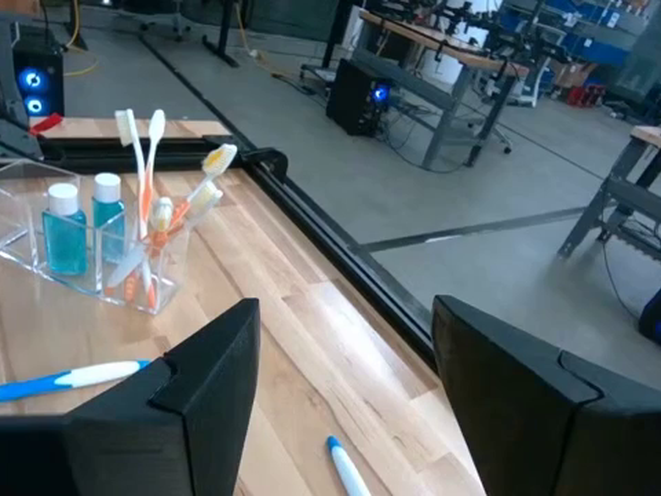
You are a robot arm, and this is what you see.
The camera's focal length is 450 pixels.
Q1. Need to know: does aligning with the mouthwash bottle located at x=62, y=228 require a leftward move of the jaws? Yes or no?
A1. yes

Q2. Robot self-check: advance 0.13 m in gripper direction; still short of the mouthwash bottle located at x=62, y=228? Yes or no?
A2. yes

